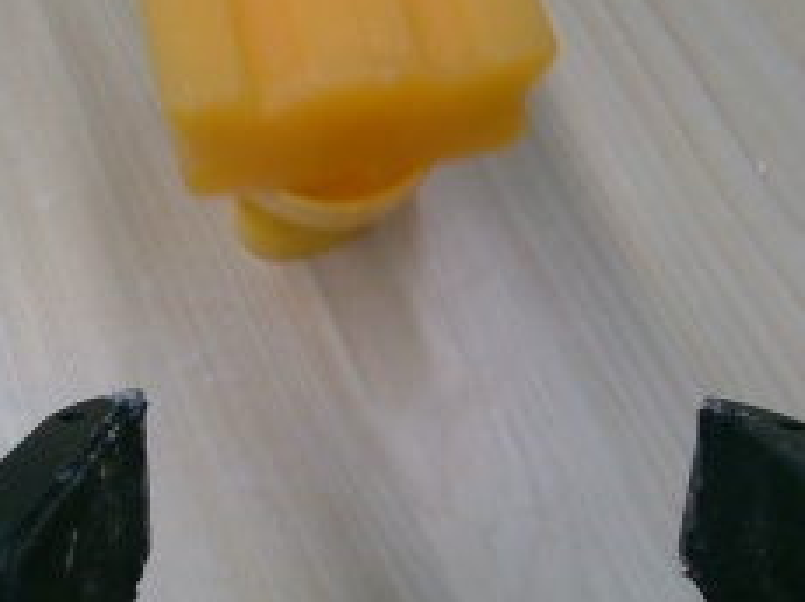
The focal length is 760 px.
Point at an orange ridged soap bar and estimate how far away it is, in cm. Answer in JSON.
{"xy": [344, 71], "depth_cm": 13.1}
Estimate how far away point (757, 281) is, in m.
0.216
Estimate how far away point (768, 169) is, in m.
0.229
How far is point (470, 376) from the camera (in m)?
0.204
